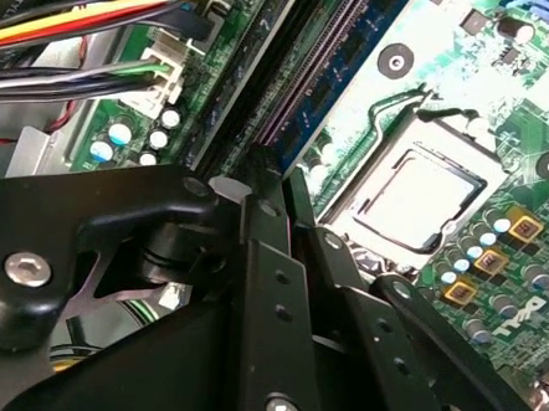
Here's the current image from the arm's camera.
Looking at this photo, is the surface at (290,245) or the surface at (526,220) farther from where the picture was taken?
the surface at (526,220)
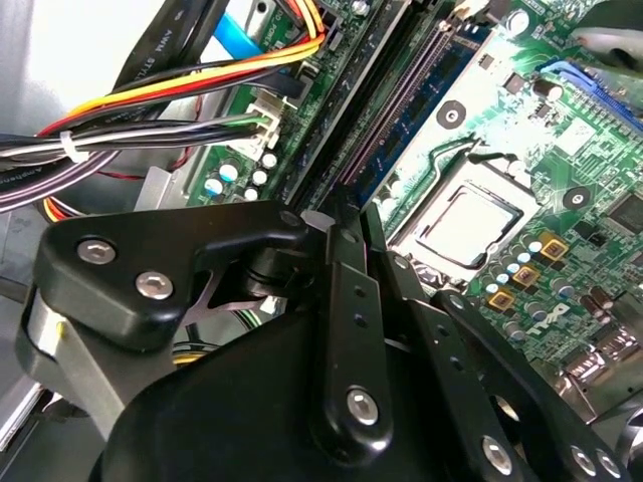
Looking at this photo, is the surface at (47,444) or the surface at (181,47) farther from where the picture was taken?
the surface at (47,444)
